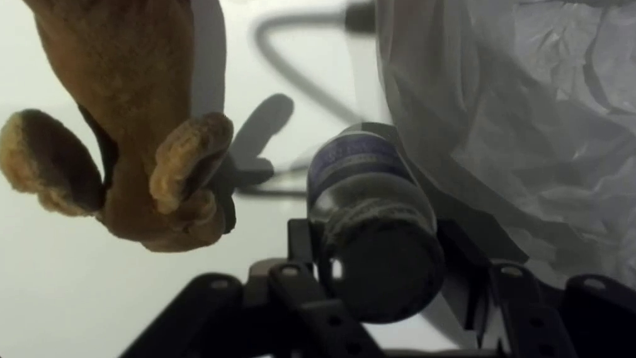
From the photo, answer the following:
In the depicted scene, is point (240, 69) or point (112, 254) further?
point (112, 254)

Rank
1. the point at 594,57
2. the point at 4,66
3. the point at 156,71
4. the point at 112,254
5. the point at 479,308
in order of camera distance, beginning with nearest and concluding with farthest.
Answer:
the point at 479,308 → the point at 156,71 → the point at 594,57 → the point at 4,66 → the point at 112,254

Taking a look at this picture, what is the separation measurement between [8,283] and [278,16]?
0.258 meters

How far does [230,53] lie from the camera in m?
0.228

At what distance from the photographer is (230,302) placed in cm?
11.0

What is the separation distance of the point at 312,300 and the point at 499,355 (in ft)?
0.135

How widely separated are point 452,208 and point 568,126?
0.068m

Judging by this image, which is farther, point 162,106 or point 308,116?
point 308,116

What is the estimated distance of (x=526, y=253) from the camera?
263 millimetres

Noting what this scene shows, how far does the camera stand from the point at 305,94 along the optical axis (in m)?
0.234

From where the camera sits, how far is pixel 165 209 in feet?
0.614

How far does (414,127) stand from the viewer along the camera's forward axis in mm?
236

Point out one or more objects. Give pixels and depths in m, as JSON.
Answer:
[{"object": "brown stuffed animal", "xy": [118, 62], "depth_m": 0.163}, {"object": "small bottle", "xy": [366, 172], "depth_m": 0.167}, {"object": "plastic bag", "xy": [551, 113], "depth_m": 0.217}]

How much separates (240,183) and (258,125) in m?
0.036

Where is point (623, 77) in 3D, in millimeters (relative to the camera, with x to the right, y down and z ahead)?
(130, -43, 207)

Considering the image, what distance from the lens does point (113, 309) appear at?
0.306 meters

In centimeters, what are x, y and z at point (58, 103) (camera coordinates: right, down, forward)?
(-14.3, -4.2, 24.7)

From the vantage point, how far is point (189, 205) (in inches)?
7.63
